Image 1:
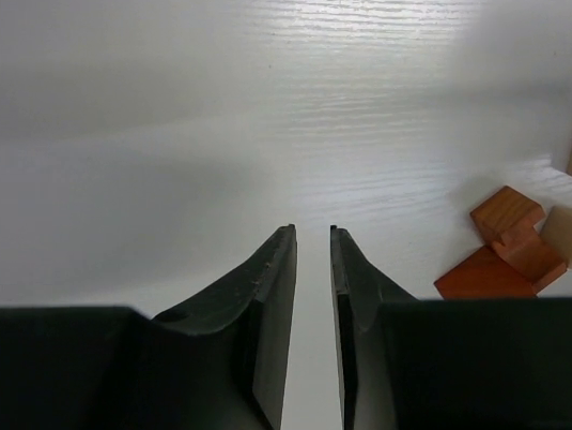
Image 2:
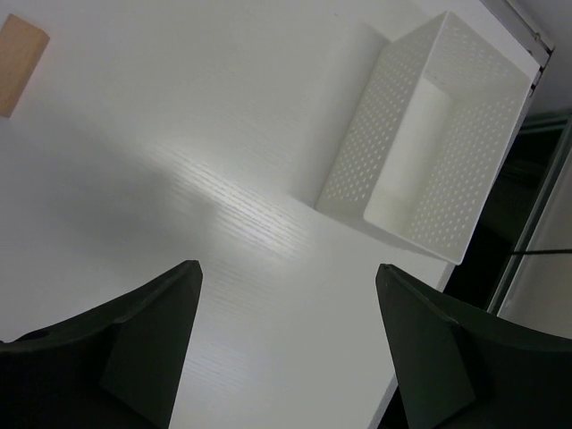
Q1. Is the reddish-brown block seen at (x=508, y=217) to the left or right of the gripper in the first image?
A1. right

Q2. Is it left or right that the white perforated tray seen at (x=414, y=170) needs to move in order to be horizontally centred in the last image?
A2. left

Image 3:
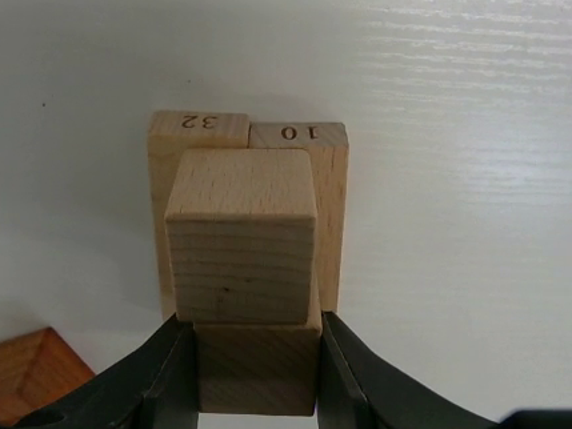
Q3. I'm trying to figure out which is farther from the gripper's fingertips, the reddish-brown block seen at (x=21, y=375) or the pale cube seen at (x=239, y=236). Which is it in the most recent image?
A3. reddish-brown block

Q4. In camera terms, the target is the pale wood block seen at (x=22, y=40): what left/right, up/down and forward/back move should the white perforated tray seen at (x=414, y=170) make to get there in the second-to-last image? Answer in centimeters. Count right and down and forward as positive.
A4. (-35.3, -7.9, -15.3)

